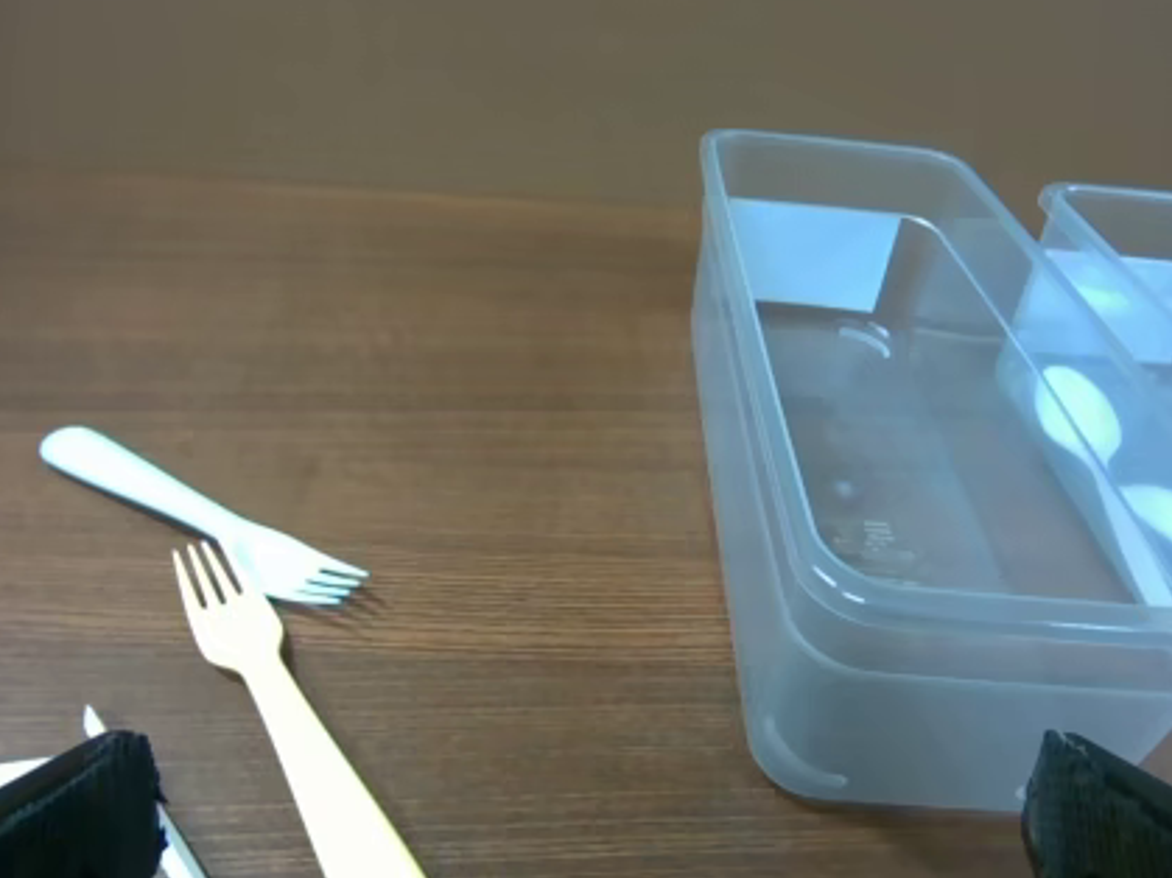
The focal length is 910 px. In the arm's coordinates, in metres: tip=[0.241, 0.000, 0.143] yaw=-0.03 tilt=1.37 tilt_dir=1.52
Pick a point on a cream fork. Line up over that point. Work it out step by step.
Cream fork: pixel (376, 876)
Going straight down, the gripper lands: below the picture
Gap right in the picture ≈ -0.044 m
Gap up in the picture ≈ 0.066 m
Picture right, in the arm's axes = (cos(yaw), sin(yaw)) = (cos(-0.03), sin(-0.03)) = (1.000, -0.030)
Picture up, in the arm's axes = (-sin(yaw), cos(yaw)) = (0.030, 1.000)
Move = gap right × picture right + gap up × picture up = -0.044 × (1.000, -0.030) + 0.066 × (0.030, 1.000) = (-0.042, 0.067) m
New position = tip + move = (0.241, 0.000) + (-0.042, 0.067) = (0.199, 0.067) m
Length of the move = √((-0.042)² + 0.067²) = 0.079 m
Lined up already (within 0.02 m)? 0.079 ≥ 0.02, so no
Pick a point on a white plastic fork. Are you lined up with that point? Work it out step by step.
White plastic fork: pixel (300, 577)
Going straight down, the gripper lands: below the picture
Gap right in the picture ≈ -0.090 m
Gap up in the picture ≈ 0.170 m
Picture right, in the arm's axes = (cos(yaw), sin(yaw)) = (cos(-0.03), sin(-0.03)) = (1.000, -0.030)
Picture up, in the arm's axes = (-sin(yaw), cos(yaw)) = (0.030, 1.000)
Move = gap right × picture right + gap up × picture up = -0.090 × (1.000, -0.030) + 0.170 × (0.030, 1.000) = (-0.085, 0.173) m
New position = tip + move = (0.241, 0.000) + (-0.085, 0.173) = (0.156, 0.173) m
Length of the move = √((-0.085)² + 0.173²) = 0.193 m
Lined up (within 0.02 m)? 0.193 ≥ 0.02, so no
